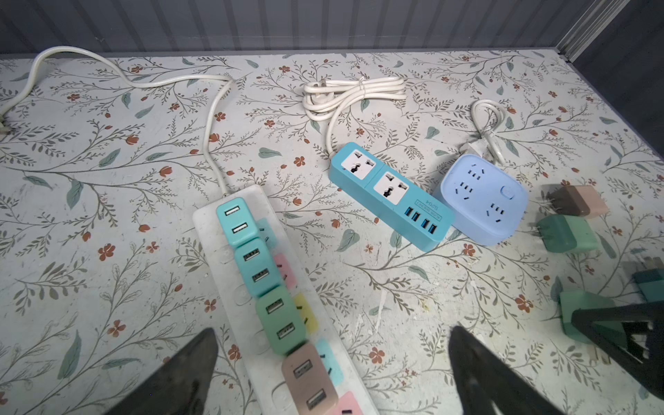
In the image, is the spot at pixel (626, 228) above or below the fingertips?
In the image, the spot at pixel (626, 228) is above the fingertips.
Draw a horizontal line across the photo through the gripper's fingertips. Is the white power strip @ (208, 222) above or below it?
In the photo, the white power strip @ (208, 222) is above the gripper's fingertips.
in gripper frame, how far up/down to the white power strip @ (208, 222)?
Move 3.4 centimetres down.
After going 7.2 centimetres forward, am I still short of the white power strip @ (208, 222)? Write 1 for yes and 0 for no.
1
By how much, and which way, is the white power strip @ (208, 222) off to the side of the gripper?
Just about 12.6 centimetres left.
